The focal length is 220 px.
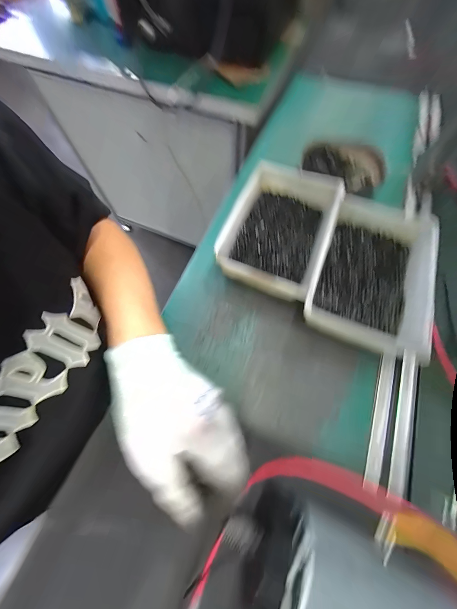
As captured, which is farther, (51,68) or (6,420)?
(51,68)

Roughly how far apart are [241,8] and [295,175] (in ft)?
1.314

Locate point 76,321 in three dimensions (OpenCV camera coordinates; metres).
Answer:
(-0.146, 0.017, 0.208)

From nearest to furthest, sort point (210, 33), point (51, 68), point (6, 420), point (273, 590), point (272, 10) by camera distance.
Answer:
point (273, 590)
point (6, 420)
point (272, 10)
point (210, 33)
point (51, 68)

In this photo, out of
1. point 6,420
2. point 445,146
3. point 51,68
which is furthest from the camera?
point 51,68

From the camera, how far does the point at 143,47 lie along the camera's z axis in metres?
0.554

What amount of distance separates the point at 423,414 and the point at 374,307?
22.2cm

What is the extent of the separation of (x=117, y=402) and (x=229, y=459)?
101mm

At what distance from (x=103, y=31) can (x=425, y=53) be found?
35.51 inches

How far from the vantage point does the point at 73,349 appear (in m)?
0.217

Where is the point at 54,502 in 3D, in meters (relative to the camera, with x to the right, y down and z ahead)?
(-0.177, 0.201, 0.220)

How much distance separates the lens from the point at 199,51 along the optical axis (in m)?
0.560

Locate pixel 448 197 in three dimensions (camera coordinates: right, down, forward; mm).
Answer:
(416, -202, 409)

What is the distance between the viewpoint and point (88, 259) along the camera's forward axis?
22.9 cm

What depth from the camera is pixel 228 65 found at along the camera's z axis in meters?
0.551

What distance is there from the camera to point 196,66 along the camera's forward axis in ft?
1.828

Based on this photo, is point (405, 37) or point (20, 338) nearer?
point (20, 338)

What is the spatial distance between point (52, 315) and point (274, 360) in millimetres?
251

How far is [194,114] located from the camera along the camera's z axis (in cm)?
54.6

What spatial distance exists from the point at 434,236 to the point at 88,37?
3.392ft

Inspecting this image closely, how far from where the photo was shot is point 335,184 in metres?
0.320

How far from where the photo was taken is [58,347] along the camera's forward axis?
208 millimetres

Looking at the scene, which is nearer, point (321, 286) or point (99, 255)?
point (99, 255)
